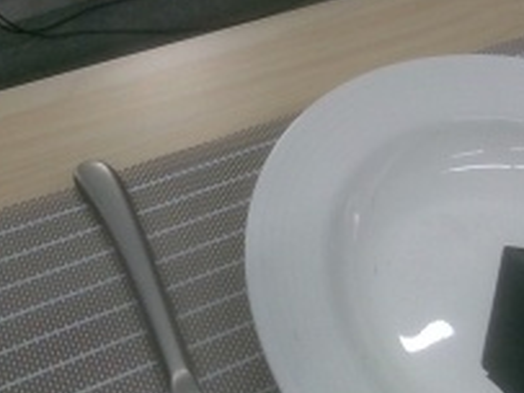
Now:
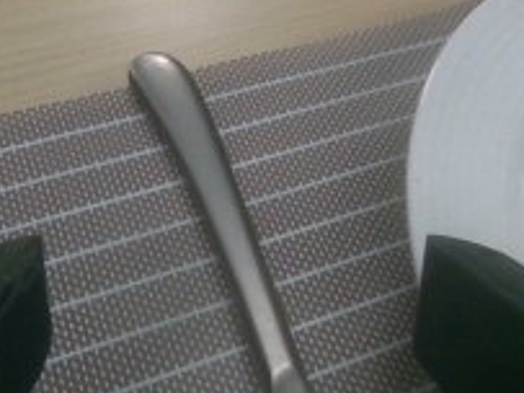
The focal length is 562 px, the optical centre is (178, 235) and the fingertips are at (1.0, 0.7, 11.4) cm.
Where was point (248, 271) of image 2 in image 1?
[156, 308]
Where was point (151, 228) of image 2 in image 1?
[90, 284]
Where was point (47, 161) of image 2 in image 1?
[18, 243]
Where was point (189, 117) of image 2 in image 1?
[116, 204]
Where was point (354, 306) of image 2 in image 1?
[237, 327]
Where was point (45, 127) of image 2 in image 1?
[15, 219]
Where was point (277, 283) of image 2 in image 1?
[180, 315]
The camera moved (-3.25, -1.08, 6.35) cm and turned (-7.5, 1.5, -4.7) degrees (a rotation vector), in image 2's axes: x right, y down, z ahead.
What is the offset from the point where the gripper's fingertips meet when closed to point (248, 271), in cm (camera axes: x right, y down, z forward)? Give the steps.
Same point in image 1: (156, 308)
Lens distortion: small
Corrected for the turn = (156, 308) rotated by (7.5, -1.5, 4.7) degrees = (139, 232)
Shift in x = 139 - 248 = -109 px
Pixels from centre = 139 - 178 = -39 px
Depth = (focal length × move right - pixels from centre × move ahead) / shift = (562 × (-3.25) - (-39) × 6.35) / (-109) = (-1826.5 - (-247.65)) / (-109) = -1578.85 / (-109) = 14.5 cm
Right of the camera = (x - centre x) × depth / focal length = (248 - 178) × 14.5 / 562 = 1.8 cm
Down from the camera = (y - centre y) × depth / focal length = (271 - 235) × 14.5 / 562 = 0.9 cm
Offset = (right, down, depth) - fingertips = (1.8, 0.9, 14.5) - (1.0, 0.7, 11.4) = (0.8, 0.2, 3.1) cm
Would the fingertips close on that exact spot? no
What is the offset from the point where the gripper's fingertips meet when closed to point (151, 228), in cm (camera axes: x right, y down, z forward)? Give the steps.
Same point in image 1: (90, 284)
Lens distortion: small
Corrected for the turn = (90, 284) rotated by (7.5, -1.5, 4.7) degrees = (74, 202)
Shift in x = 74 - 151 = -77 px
Pixels from centre = 74 - 178 = -104 px
Depth = (focal length × move right - pixels from centre × move ahead) / shift = (562 × (-3.25) - (-104) × 6.35) / (-77) = (-1826.5 - (-660.4)) / (-77) = -1166.1 / (-77) = 15.1 cm
Right of the camera = (x - centre x) × depth / focal length = (151 - 178) × 15.1 / 562 = -0.7 cm
Down from the camera = (y - centre y) × depth / focal length = (228 - 235) × 15.1 / 562 = -0.2 cm
Offset = (right, down, depth) - fingertips = (-0.7, -0.2, 15.1) - (1.0, 0.7, 11.4) = (-1.7, -0.9, 3.7) cm
Would the fingertips close on that exact spot? no
